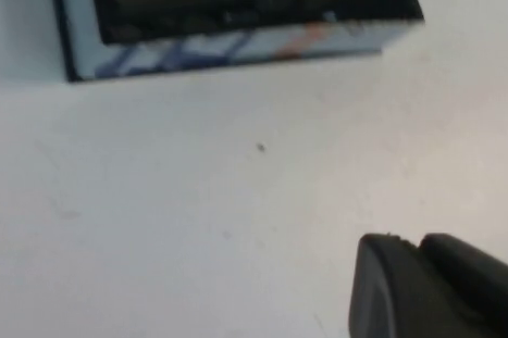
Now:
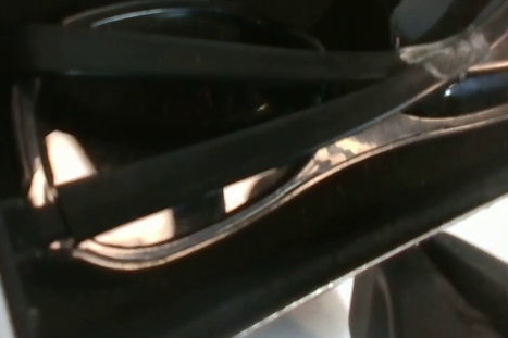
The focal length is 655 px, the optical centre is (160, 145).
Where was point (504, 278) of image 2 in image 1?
on the gripper
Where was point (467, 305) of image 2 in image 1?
on the gripper
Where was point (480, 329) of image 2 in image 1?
on the gripper
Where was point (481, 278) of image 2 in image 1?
on the gripper
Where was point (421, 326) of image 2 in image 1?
on the gripper
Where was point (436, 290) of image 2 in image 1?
on the gripper
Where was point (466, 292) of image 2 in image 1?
on the gripper
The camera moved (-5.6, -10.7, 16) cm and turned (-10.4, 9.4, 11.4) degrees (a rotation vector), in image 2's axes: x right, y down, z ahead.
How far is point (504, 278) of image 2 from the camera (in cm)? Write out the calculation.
In image 1: it moves with the camera, so can't triangulate
Depth by eye ≈ 9.3 cm
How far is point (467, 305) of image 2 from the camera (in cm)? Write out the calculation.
In image 1: it moves with the camera, so can't triangulate
Depth by eye ≈ 8.7 cm
